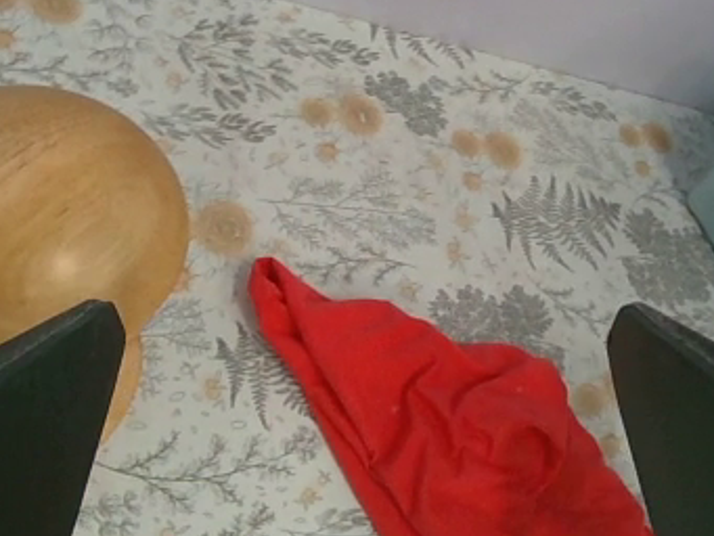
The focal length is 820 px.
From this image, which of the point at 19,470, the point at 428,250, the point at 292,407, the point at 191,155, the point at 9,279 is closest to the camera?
the point at 19,470

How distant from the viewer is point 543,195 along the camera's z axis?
0.758 meters

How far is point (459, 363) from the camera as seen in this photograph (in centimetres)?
60.6

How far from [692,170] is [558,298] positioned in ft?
0.903

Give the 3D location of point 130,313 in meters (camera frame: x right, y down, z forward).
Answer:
(-0.091, 0.018, 0.333)

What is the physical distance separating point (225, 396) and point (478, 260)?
0.830 ft

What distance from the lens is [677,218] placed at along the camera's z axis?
2.711 ft

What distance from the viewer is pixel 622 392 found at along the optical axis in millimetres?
145

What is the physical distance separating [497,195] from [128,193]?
1.504 feet

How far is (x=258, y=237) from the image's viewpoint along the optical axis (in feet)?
2.023

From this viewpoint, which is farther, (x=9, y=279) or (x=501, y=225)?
(x=501, y=225)

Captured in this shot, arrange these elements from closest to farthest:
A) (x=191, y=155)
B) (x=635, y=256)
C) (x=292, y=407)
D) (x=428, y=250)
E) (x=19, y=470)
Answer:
(x=19, y=470) → (x=292, y=407) → (x=191, y=155) → (x=428, y=250) → (x=635, y=256)

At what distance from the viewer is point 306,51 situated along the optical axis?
2.318ft

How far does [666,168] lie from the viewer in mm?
851

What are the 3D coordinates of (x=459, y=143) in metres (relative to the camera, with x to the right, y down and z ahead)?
(0.094, -0.115, 0.739)

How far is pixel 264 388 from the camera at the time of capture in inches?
22.60

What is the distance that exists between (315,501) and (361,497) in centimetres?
3.3

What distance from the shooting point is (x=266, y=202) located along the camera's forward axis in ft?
2.071

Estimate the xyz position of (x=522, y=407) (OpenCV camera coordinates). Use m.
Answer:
(0.119, 0.099, 0.590)

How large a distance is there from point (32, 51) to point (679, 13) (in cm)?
58.0

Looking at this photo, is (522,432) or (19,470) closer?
(19,470)

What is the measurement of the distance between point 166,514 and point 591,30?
579mm

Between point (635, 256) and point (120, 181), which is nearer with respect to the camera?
point (120, 181)
